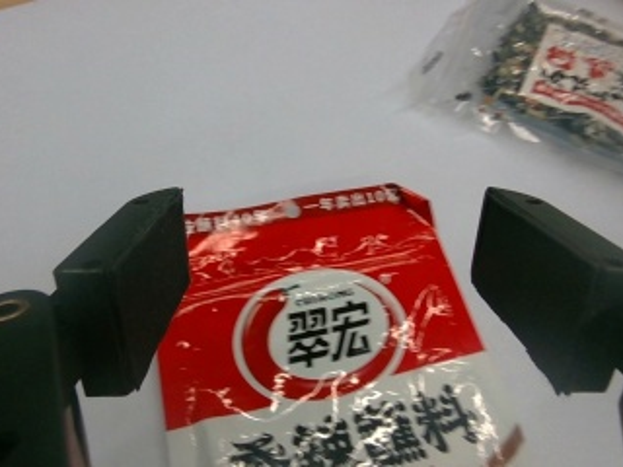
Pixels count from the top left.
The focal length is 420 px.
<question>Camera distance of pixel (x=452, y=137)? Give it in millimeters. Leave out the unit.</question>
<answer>287</answer>
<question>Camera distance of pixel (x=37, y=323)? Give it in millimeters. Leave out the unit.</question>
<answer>67</answer>
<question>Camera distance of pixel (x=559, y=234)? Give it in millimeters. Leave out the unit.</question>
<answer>84</answer>
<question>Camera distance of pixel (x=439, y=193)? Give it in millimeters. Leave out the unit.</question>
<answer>262</answer>
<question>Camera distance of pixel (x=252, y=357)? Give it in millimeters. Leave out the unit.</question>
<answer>197</answer>
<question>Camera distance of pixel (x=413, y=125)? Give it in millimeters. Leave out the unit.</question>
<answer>290</answer>
